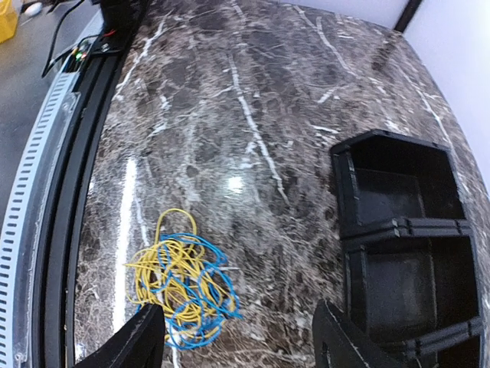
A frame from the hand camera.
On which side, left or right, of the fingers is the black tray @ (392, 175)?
Right

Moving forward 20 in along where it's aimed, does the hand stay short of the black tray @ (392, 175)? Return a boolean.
False

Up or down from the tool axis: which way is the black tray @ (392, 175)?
Down

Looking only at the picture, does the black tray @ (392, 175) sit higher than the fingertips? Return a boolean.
True

